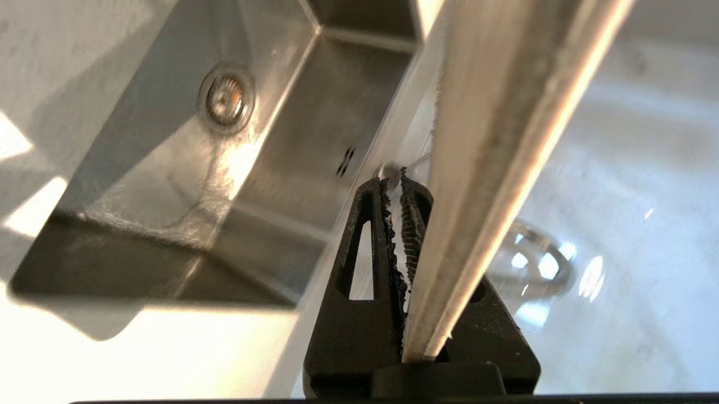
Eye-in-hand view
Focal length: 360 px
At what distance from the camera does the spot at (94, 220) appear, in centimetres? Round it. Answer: The spot at (94, 220) sits about 45 cm away.
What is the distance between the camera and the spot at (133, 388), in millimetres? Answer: Around 307 mm.
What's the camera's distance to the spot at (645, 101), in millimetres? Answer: 611 mm from the camera.
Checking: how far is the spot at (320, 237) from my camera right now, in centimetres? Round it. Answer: 60 cm.
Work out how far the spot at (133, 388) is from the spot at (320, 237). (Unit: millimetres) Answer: My estimate is 334 mm.
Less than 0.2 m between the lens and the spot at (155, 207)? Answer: No.
